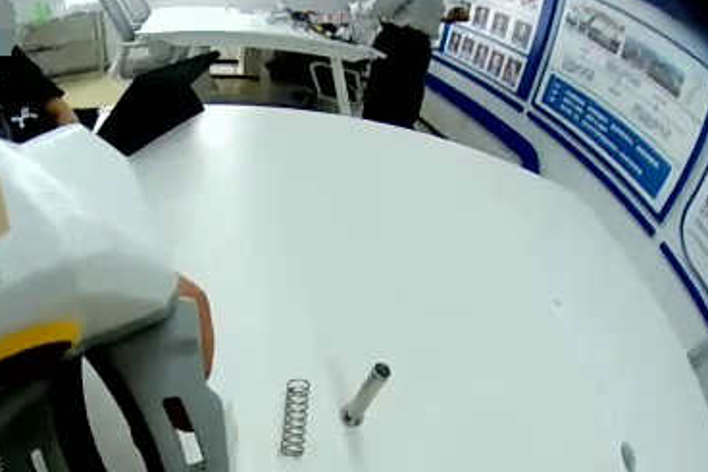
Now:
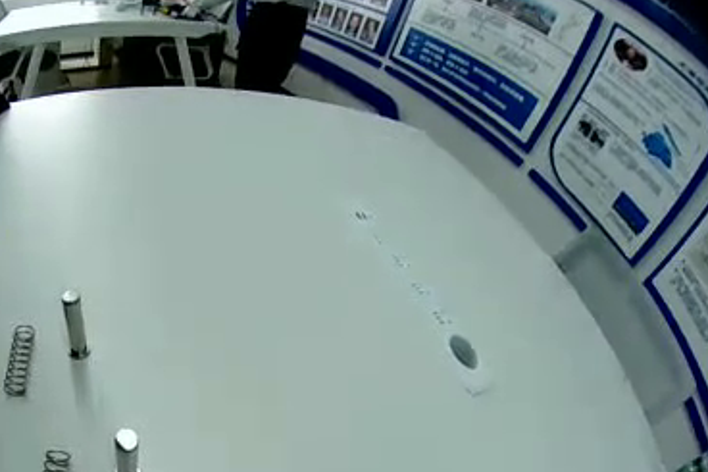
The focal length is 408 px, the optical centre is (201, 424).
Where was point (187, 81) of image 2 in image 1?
[343, 106]
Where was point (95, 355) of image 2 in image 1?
[367, 424]
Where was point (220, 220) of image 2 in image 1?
[455, 291]
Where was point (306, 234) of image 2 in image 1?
[522, 319]
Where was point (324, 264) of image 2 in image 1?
[538, 356]
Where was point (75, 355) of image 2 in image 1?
[349, 421]
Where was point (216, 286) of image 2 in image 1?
[462, 366]
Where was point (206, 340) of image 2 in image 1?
[459, 425]
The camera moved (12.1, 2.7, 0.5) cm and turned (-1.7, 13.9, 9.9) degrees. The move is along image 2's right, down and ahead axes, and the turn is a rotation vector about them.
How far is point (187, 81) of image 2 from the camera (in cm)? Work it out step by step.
In image 1: (343, 106)
Lens distortion: too large to triangulate
Depth by eye ≈ 151.6 cm
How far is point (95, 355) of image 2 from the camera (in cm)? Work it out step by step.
In image 1: (367, 424)
Lens distortion: too large to triangulate
Depth by eye ≈ 28.0 cm
